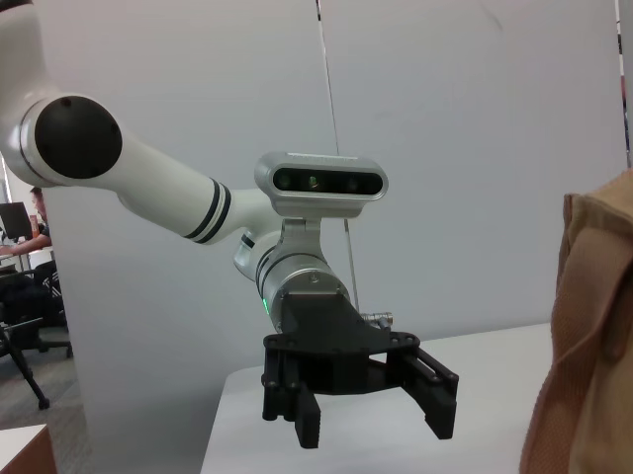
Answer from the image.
<question>how far is pixel (387, 458) from pixel (535, 347) in real life
Measure in millimetres. Roughly is fine. Write numbers in words.</question>
<answer>Three hundred thirty-one millimetres.</answer>
<question>how far is pixel (487, 432) from pixel (517, 84) in real life
Measure in millimetres. Roughly is fine. Write numbers in words.</question>
<answer>Five hundred twelve millimetres.</answer>
<question>how far is pixel (495, 440) from pixel (476, 35) in real life
Measure in millimetres. Roughly is fine. Write numbers in words.</question>
<answer>Five hundred sixty-one millimetres.</answer>
<question>So how far away from us is pixel (487, 432) in this picture? Measure in millimetres. Roughly is fine. Write numbers in words.</question>
<answer>Five hundred fifty-eight millimetres.</answer>
